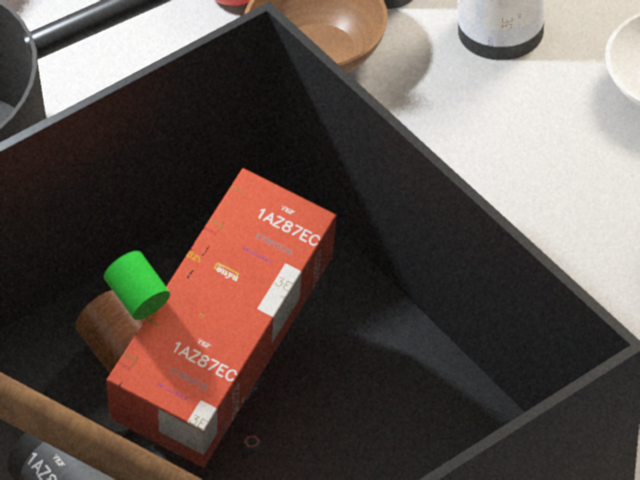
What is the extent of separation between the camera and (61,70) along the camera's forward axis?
1.874 metres

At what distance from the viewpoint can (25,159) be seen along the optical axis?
5.249 ft

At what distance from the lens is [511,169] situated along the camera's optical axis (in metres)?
1.779

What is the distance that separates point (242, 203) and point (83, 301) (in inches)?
7.15

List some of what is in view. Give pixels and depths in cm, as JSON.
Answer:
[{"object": "box", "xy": [221, 318], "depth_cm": 155.0}]

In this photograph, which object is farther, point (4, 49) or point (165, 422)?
point (4, 49)

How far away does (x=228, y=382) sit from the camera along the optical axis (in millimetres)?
1529

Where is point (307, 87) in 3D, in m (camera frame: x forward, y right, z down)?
(1.665, -0.009, -0.108)

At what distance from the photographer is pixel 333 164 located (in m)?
1.692

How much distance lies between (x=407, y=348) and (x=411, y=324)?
2.2 centimetres

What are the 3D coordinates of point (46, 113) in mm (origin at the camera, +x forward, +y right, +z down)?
(1842, -214, -99)

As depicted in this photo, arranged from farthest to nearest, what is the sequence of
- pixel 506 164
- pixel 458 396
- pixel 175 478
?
1. pixel 506 164
2. pixel 458 396
3. pixel 175 478

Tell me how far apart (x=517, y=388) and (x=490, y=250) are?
0.120 m

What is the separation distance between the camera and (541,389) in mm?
1582

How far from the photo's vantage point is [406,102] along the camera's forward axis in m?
1.832

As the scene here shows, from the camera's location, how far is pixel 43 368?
166.8 cm

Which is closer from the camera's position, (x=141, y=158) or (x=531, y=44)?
(x=141, y=158)

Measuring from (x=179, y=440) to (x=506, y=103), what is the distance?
43.5cm
